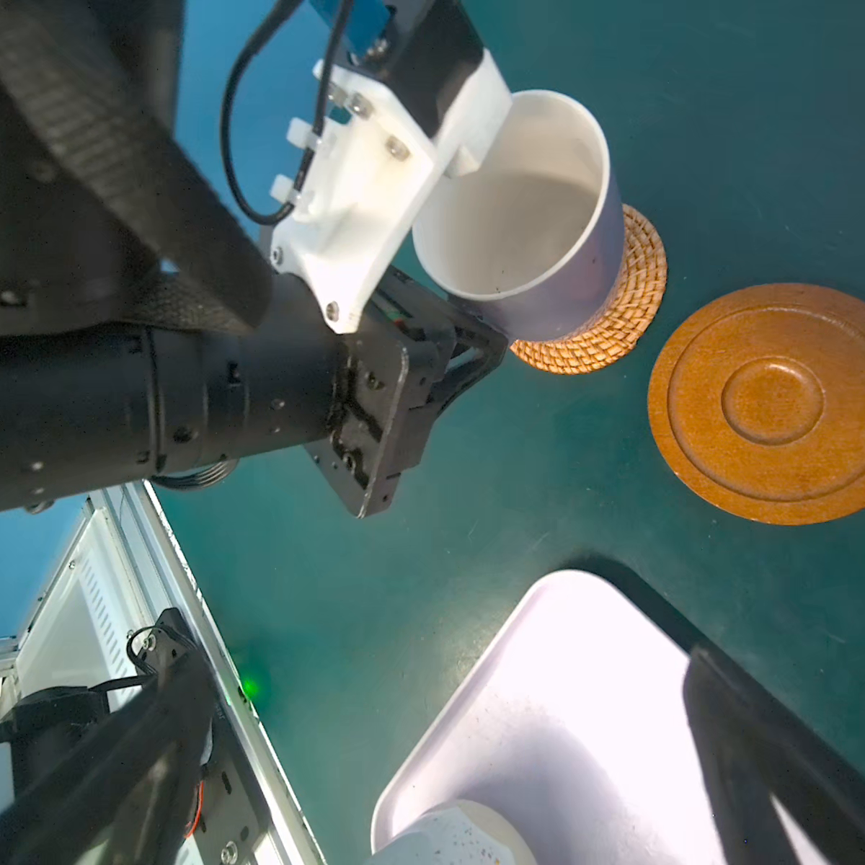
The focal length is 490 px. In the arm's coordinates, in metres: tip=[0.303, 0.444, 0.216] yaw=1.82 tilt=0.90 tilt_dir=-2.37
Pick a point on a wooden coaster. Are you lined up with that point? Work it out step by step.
Wooden coaster: at (790, 404)
Where the gripper would land if lowered vertically: (628, 595)
Gap right in the picture: about 0.083 m
Gap up in the picture: about 0.084 m
Picture right, in the arm's axes = (cos(yaw), sin(yaw)) = (cos(1.82), sin(1.82)) = (-0.247, 0.969)
Picture up, in the arm's axes = (-sin(yaw), cos(yaw)) = (-0.969, -0.247)
Move = gap right * picture right + gap up * picture up = 0.083 * (-0.247, 0.969) + 0.084 * (-0.969, -0.247) = (-0.102, 0.060) m
New position = tip + move = (0.303, 0.444) + (-0.102, 0.060) = (0.201, 0.504) m
Distance to move = sqrt((-0.102)^2 + 0.060^2) = 0.118 m
Lined up (within 0.02 m)? 0.118 >= 0.02, so no
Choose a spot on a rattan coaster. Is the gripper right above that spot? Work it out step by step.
Rattan coaster: at (617, 330)
Where the gripper would land if lowered vertically: (628, 595)
Gap right in the picture: about 0.009 m, ignoring height (the point only appears left of the landing spot because of the viewpoint)
Gap up in the picture: about 0.137 m
Picture right, in the arm's axes = (cos(yaw), sin(yaw)) = (cos(1.82), sin(1.82)) = (-0.247, 0.969)
Picture up, in the arm's axes = (-sin(yaw), cos(yaw)) = (-0.969, -0.247)
Move = gap right * picture right + gap up * picture up = 0.009 * (-0.247, 0.969) + 0.137 * (-0.969, -0.247) = (-0.135, -0.025) m
New position = tip + move = (0.303, 0.444) + (-0.135, -0.025) = (0.168, 0.419) m
Distance to move = sqrt((-0.135)^2 + (-0.025)^2) = 0.137 m
Lined up (within 0.02 m)? 0.137 >= 0.02, so no
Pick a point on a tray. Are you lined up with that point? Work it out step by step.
Tray: at (564, 712)
Where the gripper would land if lowered vertically: (628, 595)
Gap right in the picture: about -0.039 m
Gap up in the picture: about -0.057 m
Picture right, in the arm's axes = (cos(yaw), sin(yaw)) = (cos(1.82), sin(1.82)) = (-0.247, 0.969)
Picture up, in the arm's axes = (-sin(yaw), cos(yaw)) = (-0.969, -0.247)
Move = gap right * picture right + gap up * picture up = -0.039 * (-0.247, 0.969) + (-0.057) * (-0.969, -0.247) = (0.065, -0.024) m
New position = tip + move = (0.303, 0.444) + (0.065, -0.024) = (0.368, 0.420) m
Distance to move = sqrt(0.065^2 + (-0.024)^2) = 0.069 m
Lined up (within 0.02 m)? 0.069 >= 0.02, so no
